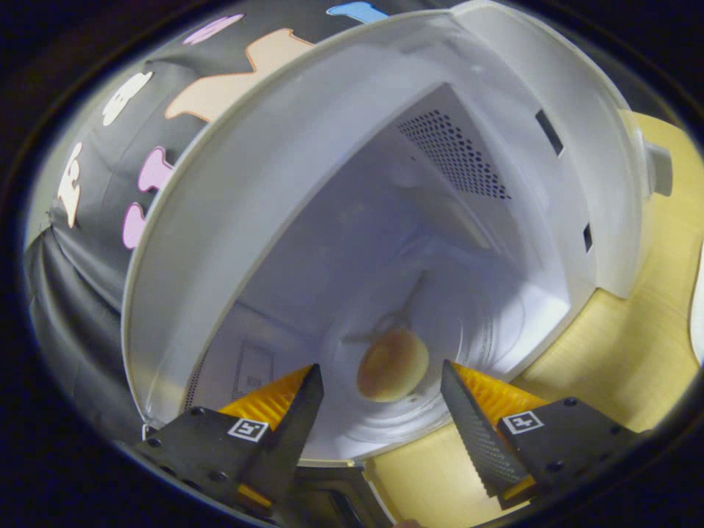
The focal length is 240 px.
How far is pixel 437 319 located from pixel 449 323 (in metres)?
0.014

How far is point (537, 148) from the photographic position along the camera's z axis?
2.31 inches

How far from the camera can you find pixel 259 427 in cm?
6.4

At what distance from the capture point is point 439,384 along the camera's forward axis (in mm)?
160

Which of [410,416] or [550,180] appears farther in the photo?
[410,416]

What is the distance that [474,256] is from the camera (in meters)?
0.212

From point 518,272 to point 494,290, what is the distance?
0.030 meters

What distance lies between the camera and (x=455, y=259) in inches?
9.03

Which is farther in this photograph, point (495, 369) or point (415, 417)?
point (415, 417)

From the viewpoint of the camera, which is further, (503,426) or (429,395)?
(429,395)

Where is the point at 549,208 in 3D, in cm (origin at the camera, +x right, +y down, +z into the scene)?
(8.8, -3.0, 7.5)

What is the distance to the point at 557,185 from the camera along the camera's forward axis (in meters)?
0.067

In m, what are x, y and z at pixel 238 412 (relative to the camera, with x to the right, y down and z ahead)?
(-0.055, 0.075, 0.077)

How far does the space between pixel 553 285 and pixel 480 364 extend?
8.8 centimetres

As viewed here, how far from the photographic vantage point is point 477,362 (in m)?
0.148

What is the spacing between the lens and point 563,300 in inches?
4.57

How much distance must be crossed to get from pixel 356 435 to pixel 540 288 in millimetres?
230
